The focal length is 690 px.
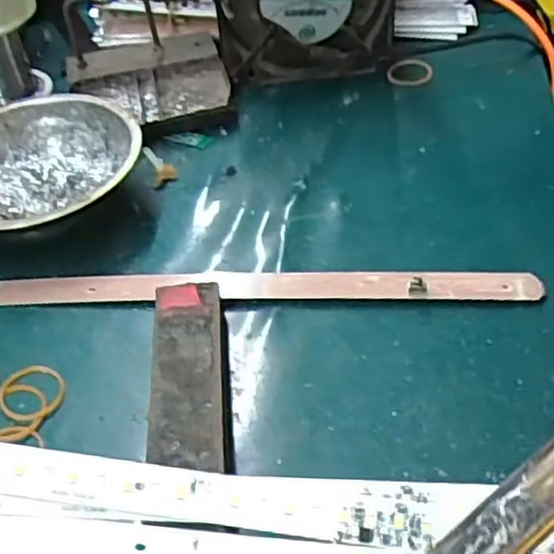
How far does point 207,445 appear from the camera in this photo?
277 mm

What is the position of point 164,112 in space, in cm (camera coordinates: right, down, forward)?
(-7.8, -11.4, 48.1)

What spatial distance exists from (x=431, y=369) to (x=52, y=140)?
0.29m

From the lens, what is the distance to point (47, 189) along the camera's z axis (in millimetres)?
397

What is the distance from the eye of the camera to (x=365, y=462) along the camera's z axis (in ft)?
0.95

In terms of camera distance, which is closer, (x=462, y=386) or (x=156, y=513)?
(x=156, y=513)

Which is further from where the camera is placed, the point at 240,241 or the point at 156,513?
the point at 240,241

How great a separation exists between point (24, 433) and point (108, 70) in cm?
29.9

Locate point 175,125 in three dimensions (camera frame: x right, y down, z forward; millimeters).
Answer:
(-69, -103, 466)

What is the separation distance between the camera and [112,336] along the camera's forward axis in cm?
34.7

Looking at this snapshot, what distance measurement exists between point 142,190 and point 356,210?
0.440 feet

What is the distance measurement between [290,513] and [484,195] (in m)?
0.22

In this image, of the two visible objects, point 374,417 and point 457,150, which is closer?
point 374,417

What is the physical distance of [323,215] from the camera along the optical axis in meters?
0.40

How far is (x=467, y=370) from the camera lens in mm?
318

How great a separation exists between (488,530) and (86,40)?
478 mm

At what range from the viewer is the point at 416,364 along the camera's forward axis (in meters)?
0.32

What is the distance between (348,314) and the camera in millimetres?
347

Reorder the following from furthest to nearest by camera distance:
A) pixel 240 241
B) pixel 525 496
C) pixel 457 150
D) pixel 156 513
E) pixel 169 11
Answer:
pixel 169 11 → pixel 457 150 → pixel 240 241 → pixel 156 513 → pixel 525 496

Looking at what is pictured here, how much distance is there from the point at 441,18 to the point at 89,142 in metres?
0.28

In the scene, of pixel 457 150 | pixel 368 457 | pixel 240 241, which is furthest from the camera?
pixel 457 150

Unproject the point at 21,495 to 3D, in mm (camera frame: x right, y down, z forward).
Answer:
(-94, 81, 250)

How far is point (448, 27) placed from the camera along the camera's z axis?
529mm
